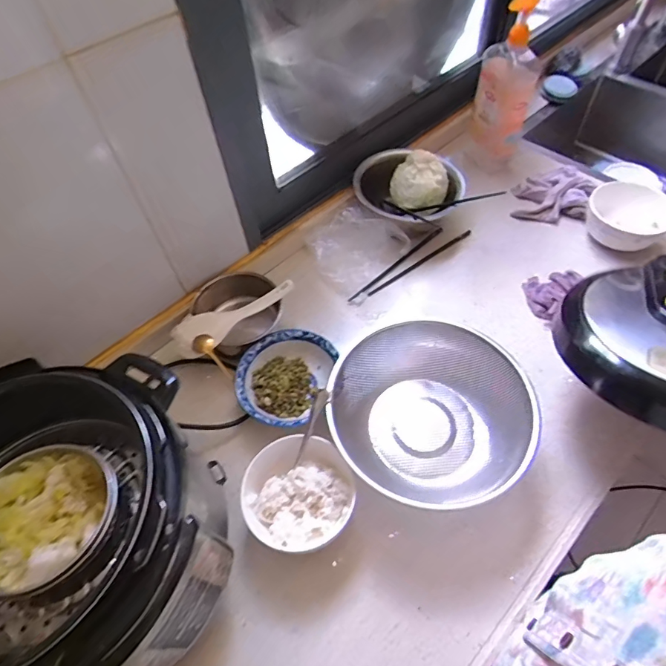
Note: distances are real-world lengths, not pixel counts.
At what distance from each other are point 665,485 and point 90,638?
800mm

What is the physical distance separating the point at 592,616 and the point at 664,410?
21.9 centimetres

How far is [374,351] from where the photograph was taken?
616 mm

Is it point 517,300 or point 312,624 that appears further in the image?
point 517,300

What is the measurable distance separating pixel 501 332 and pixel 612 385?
0.812 feet

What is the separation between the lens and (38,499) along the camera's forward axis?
399mm

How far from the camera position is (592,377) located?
46.6 centimetres

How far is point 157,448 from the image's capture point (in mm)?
382

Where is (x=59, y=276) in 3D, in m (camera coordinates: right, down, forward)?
(-0.515, -0.107, 0.836)

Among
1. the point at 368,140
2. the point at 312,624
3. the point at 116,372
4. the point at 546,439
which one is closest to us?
the point at 116,372

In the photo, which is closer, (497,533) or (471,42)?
(497,533)

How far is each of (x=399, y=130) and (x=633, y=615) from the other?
117.6 cm

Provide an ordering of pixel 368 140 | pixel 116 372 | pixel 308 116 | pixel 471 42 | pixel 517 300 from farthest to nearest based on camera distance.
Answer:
pixel 368 140
pixel 471 42
pixel 308 116
pixel 517 300
pixel 116 372

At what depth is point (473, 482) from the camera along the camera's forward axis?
53.4 cm

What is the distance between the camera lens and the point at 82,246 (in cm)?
82.8

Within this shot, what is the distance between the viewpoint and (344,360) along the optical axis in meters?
0.599

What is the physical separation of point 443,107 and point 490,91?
0.239 metres

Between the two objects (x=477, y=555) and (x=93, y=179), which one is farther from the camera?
(x=93, y=179)

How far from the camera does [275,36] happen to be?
85.6 cm

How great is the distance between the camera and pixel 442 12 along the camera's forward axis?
3.373ft

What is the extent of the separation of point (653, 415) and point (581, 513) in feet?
0.564

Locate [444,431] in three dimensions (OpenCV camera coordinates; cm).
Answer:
(15.0, 13.2, 59.4)

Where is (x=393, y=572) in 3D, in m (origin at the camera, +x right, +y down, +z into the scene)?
(0.071, 0.278, 0.514)
